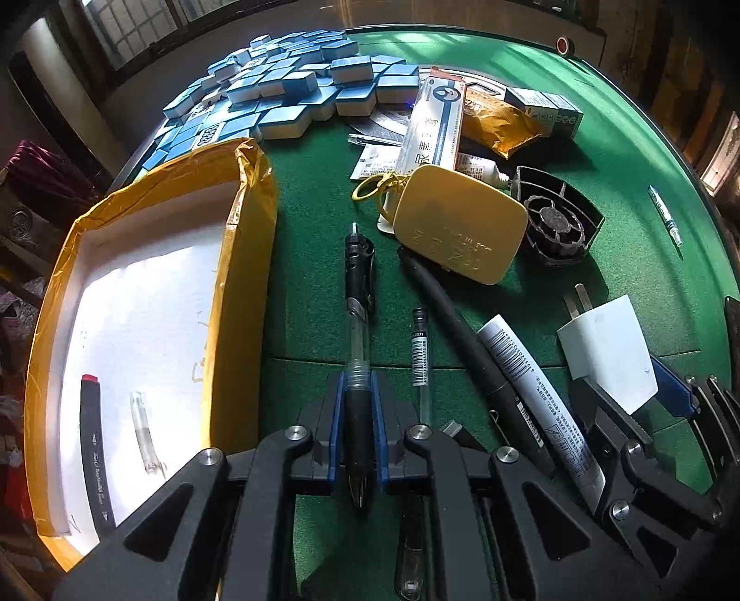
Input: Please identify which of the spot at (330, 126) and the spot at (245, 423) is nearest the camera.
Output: The spot at (245, 423).
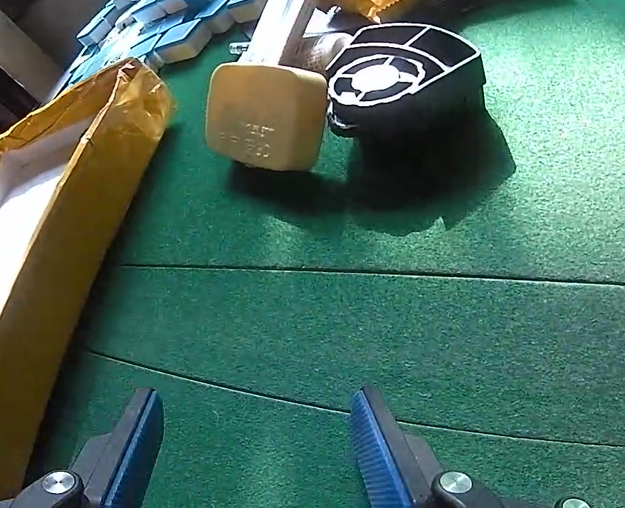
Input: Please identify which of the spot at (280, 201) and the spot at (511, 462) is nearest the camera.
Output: The spot at (511, 462).
